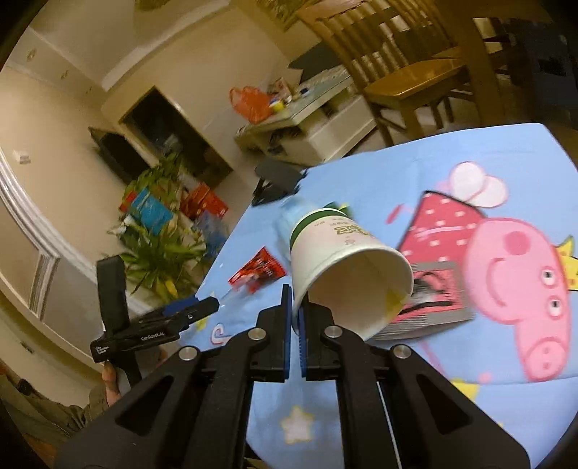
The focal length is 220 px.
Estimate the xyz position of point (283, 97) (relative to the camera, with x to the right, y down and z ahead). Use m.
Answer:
(-0.067, -1.136, 1.619)

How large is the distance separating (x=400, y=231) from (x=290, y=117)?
116.4cm

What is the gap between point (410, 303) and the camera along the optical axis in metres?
0.155

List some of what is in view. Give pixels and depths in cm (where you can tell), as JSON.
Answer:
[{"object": "cup", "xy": [347, 267], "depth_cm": 15.1}, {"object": "olive sleeve", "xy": [40, 415]}]

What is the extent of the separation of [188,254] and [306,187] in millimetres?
573

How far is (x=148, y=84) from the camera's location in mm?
2278

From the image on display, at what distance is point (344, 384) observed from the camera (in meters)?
0.056

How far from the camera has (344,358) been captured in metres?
0.065

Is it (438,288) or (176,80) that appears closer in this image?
(438,288)

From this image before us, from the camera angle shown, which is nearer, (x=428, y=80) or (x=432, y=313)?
(x=432, y=313)

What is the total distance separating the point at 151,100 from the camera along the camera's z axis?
249.2 cm

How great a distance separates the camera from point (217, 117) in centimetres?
290.7

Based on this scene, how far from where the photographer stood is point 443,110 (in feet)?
3.270

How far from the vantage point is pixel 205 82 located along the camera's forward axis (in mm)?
2626

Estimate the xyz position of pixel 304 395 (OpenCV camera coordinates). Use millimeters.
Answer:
(12, 152, 165)

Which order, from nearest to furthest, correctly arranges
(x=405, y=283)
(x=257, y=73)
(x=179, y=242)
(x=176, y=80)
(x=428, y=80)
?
(x=405, y=283) → (x=428, y=80) → (x=179, y=242) → (x=176, y=80) → (x=257, y=73)

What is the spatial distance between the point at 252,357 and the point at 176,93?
368.2 cm

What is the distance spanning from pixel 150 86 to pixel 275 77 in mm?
2024
